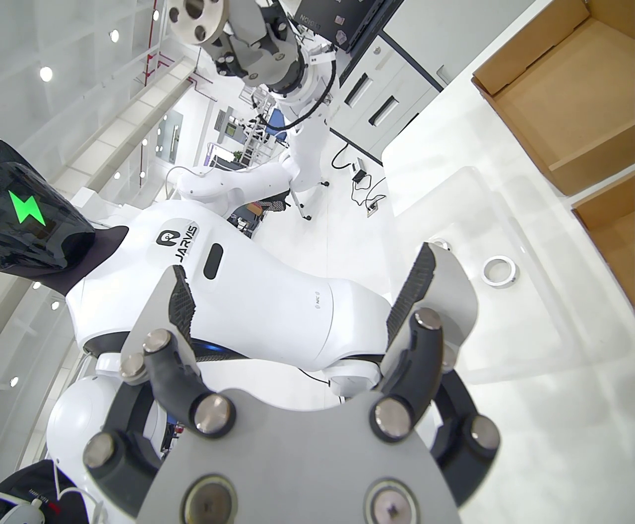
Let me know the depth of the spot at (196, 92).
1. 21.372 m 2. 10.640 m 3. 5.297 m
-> 3
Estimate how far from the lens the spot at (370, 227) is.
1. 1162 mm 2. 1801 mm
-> 2
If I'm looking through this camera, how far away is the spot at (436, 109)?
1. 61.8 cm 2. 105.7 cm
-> 1
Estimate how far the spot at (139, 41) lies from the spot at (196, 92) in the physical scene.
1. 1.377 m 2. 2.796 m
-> 1
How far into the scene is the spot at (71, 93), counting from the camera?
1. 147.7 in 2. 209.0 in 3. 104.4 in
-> 1
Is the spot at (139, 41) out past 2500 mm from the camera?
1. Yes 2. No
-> 1
